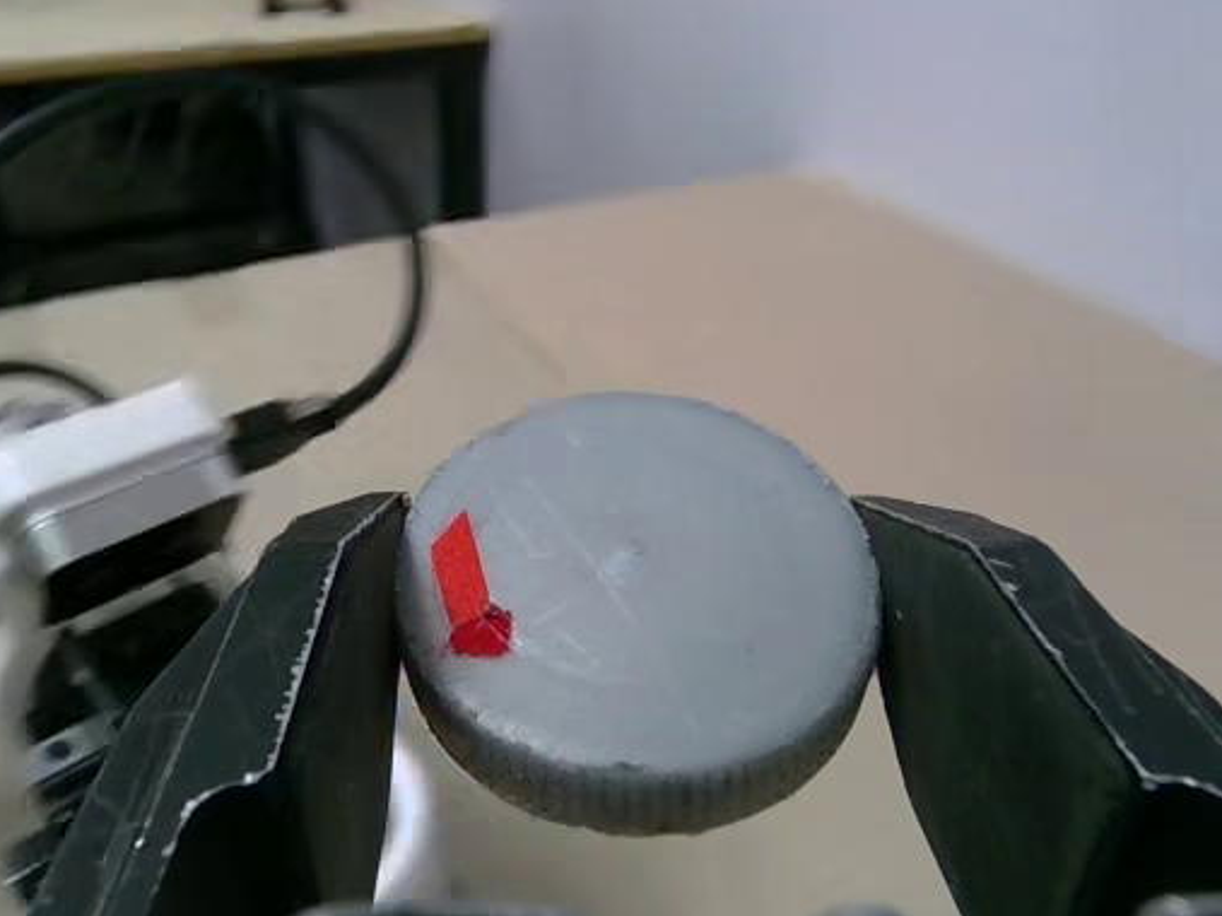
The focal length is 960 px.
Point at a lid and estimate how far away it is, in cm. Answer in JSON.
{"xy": [639, 606], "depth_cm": 8.7}
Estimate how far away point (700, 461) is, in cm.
10.0
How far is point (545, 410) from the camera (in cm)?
10.6
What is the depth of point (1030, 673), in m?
0.068
